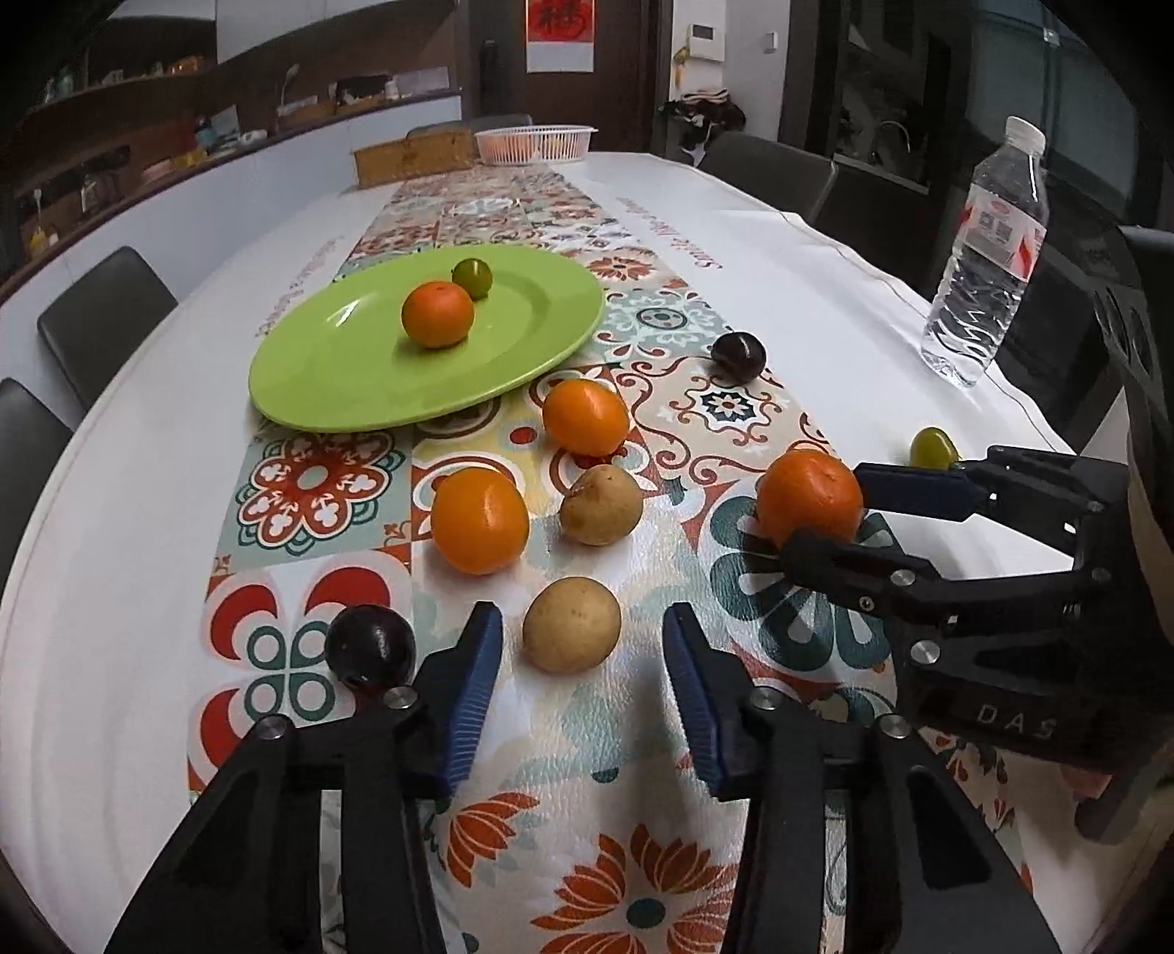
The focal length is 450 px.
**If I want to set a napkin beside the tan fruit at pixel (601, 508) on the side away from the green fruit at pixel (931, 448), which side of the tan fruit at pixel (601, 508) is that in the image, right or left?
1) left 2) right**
1

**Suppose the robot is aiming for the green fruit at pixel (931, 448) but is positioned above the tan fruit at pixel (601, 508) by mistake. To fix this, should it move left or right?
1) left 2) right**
2

